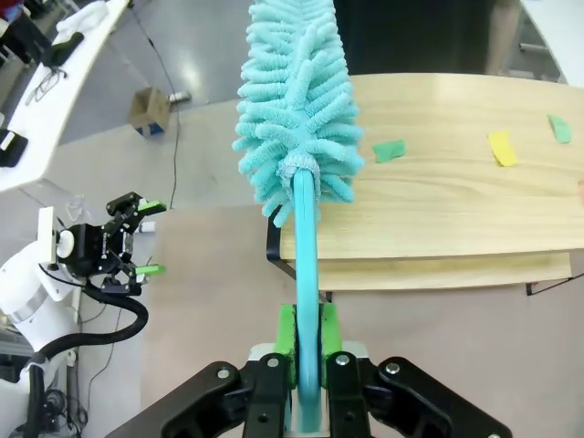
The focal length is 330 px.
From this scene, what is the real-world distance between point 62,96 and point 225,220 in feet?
3.156

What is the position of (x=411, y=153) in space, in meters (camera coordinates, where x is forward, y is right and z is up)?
(0.271, 0.113, 0.065)

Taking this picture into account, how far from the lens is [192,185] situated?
1907 millimetres

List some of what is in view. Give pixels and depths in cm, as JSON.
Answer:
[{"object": "green scrap", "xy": [390, 151], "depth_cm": 27.8}]

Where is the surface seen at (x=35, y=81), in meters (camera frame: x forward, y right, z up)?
(1.173, -1.188, 0.707)

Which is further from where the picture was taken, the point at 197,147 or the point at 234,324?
the point at 197,147

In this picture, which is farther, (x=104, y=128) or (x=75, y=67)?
(x=104, y=128)

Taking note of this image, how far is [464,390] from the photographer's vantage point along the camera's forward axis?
18.01 inches

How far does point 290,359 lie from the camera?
10.6 centimetres

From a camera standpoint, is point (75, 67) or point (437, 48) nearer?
point (437, 48)

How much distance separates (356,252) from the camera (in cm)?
26.0

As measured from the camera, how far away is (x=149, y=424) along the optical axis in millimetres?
75

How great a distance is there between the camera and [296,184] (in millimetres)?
151

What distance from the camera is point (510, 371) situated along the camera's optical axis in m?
0.435

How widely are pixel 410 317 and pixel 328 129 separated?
472 mm

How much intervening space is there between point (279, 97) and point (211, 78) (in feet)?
7.555

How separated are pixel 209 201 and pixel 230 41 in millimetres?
1361

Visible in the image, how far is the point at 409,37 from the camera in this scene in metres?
0.504
